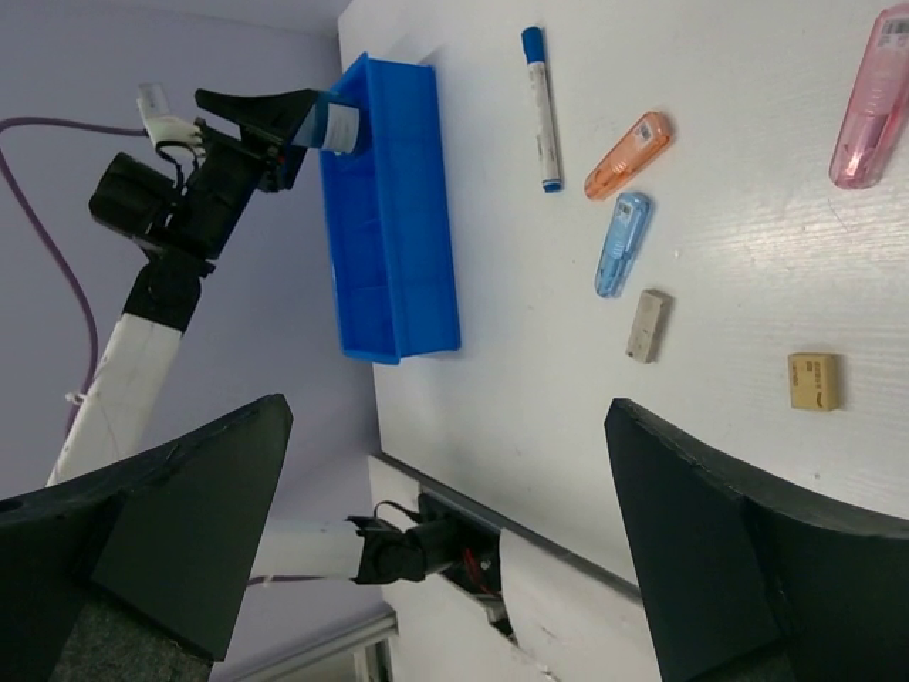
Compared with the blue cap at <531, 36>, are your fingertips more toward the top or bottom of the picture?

The fingertips are nearer the bottom of the picture than the blue cap at <531, 36>.

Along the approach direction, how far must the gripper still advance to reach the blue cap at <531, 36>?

42.8 cm in the pointing direction.

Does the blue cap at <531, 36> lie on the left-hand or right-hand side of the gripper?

That's right.

